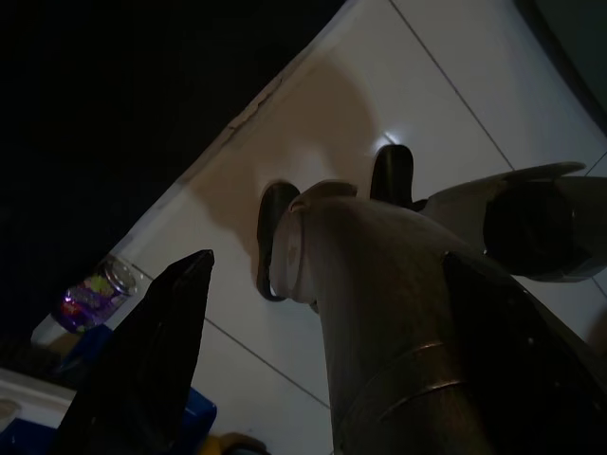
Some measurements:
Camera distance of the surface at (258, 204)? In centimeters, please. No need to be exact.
Roughly 62 centimeters from the viewpoint.
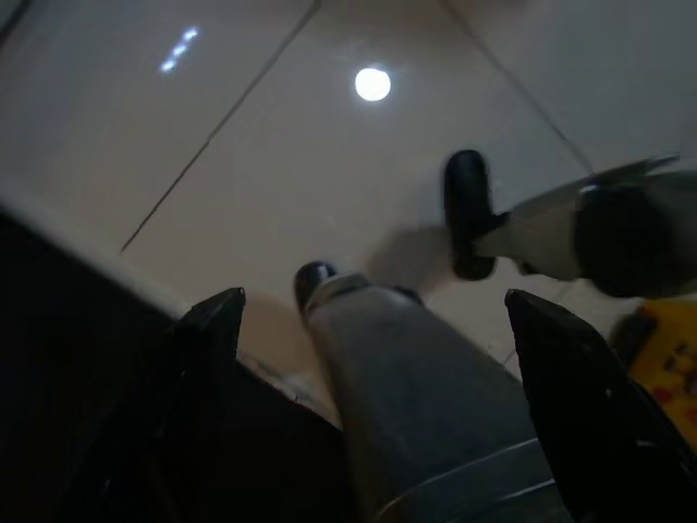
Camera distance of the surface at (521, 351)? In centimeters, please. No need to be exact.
Roughly 11 centimeters from the viewpoint.
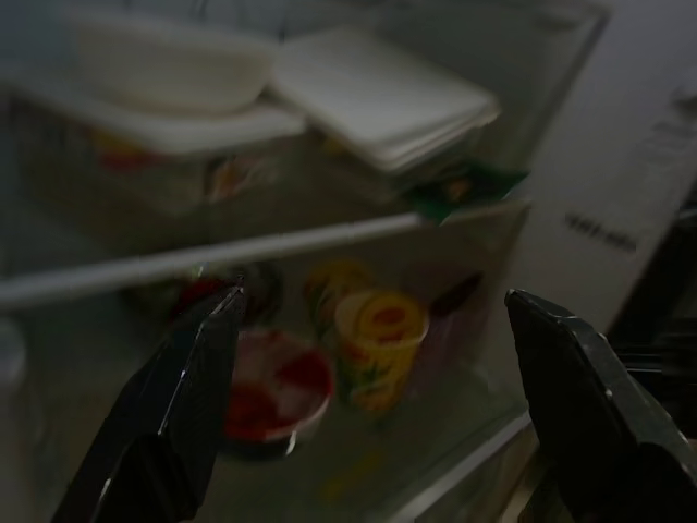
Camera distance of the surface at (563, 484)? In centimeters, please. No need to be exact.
Roughly 8 centimeters from the viewpoint.
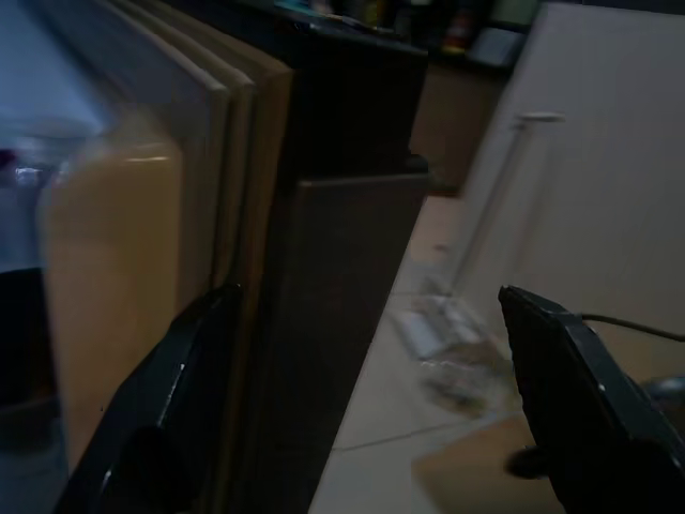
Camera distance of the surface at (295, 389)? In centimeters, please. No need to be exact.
Roughly 12 centimeters from the viewpoint.
